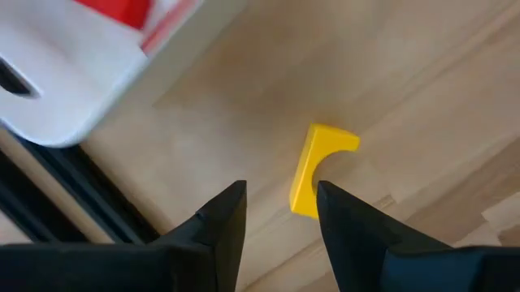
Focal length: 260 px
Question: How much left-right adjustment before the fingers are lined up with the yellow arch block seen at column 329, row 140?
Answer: Roughly 0.033 m to the right.

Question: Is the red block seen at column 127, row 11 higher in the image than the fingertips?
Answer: Yes.

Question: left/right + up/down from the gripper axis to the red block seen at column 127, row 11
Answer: It's 0.101 m to the left and 0.082 m up in the gripper's frame.

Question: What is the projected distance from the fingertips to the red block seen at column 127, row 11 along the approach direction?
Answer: Roughly 0.099 m.

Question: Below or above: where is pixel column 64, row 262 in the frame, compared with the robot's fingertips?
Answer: Pixel column 64, row 262 appears below the robot's fingertips in the frame.

